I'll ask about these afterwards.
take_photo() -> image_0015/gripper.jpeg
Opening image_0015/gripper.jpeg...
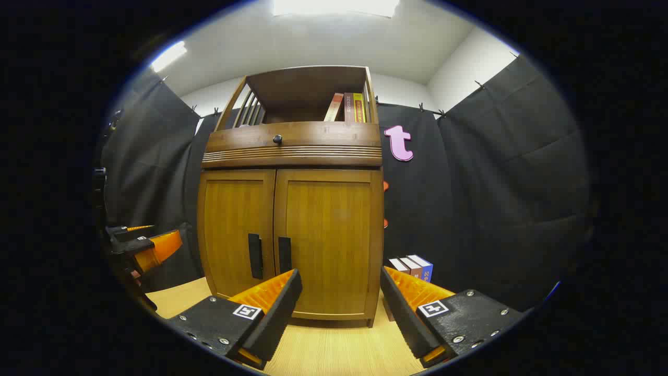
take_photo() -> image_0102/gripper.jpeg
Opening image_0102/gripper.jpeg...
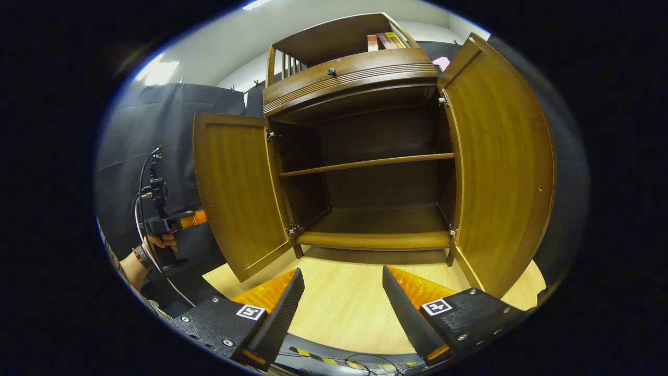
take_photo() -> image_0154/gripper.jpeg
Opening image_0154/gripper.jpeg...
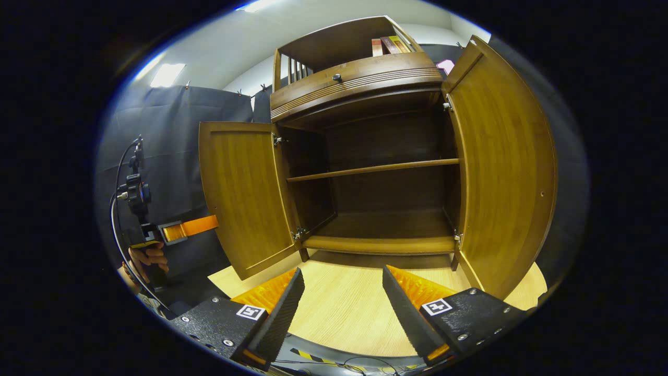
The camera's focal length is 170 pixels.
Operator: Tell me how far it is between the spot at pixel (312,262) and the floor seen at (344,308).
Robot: 34 cm
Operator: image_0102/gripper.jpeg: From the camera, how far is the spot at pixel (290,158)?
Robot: 66 cm
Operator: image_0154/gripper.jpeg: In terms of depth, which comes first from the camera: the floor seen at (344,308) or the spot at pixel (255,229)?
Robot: the floor seen at (344,308)
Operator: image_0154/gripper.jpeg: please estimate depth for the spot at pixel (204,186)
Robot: 35 cm
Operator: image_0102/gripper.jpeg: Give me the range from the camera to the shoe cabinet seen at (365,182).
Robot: 86 cm
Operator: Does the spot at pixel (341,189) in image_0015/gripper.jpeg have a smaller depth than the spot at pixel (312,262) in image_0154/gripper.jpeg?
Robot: yep
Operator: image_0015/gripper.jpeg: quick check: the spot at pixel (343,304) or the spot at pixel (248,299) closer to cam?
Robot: the spot at pixel (248,299)
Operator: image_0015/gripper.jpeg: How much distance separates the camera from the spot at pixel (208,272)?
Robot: 39 cm
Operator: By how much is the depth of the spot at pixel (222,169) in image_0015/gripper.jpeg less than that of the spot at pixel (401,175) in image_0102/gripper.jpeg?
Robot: 33 cm
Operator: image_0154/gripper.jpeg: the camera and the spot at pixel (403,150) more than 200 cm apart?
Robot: nope
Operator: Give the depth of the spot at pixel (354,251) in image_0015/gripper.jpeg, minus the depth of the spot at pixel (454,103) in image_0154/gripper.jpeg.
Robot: 15 cm
